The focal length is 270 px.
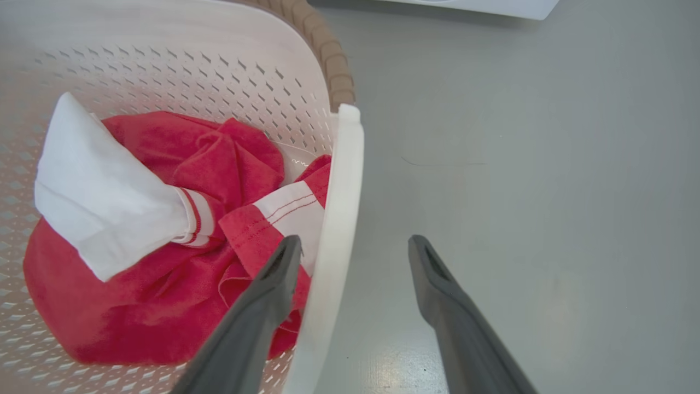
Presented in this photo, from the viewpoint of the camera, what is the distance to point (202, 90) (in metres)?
0.189

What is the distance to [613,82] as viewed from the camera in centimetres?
21.7

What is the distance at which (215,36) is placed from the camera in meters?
0.137

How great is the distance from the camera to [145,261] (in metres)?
0.150

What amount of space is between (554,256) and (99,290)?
312mm

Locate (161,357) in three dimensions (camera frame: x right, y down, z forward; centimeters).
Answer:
(-12.6, 10.7, 17.6)

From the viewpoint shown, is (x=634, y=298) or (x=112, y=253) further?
(x=634, y=298)

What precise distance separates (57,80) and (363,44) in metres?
0.243

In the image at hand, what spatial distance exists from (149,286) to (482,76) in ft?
0.953

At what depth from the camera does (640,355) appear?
0.625 ft

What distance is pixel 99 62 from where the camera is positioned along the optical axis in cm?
17.3

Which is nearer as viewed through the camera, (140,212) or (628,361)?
(140,212)

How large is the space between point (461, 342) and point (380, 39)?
0.257 metres

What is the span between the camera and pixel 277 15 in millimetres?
109

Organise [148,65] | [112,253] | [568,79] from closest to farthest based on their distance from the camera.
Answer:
1. [112,253]
2. [148,65]
3. [568,79]

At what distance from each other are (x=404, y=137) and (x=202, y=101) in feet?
0.536

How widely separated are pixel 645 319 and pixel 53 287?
41.8 centimetres

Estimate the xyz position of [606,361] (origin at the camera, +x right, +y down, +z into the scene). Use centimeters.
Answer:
(19.6, 12.4, 19.3)

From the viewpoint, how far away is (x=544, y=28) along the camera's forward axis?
0.229 m

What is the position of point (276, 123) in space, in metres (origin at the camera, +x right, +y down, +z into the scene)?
(-0.054, -0.055, 0.200)

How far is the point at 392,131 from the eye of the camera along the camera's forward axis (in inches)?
9.26

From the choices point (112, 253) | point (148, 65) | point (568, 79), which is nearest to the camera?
point (112, 253)

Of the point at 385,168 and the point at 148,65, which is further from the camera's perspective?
the point at 385,168
